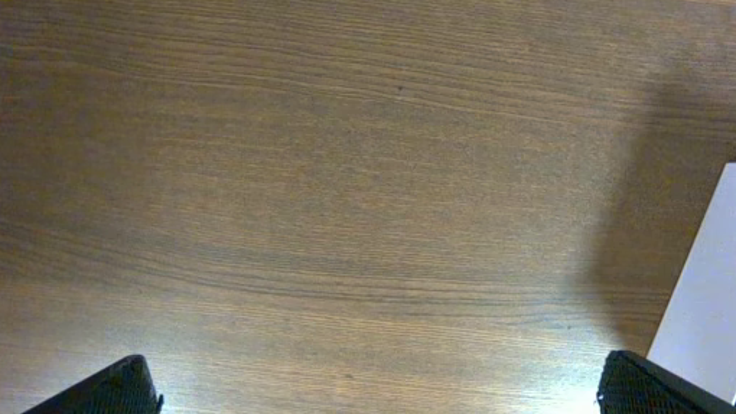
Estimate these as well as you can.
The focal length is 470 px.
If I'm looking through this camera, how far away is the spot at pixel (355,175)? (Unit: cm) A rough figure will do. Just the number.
38

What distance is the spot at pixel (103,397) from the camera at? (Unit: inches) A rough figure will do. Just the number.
3

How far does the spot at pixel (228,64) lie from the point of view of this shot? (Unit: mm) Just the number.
376

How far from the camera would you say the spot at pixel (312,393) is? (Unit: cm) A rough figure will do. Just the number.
40

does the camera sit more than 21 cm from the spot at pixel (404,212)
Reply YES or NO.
YES

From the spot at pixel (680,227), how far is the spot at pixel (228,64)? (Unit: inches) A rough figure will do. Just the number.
15

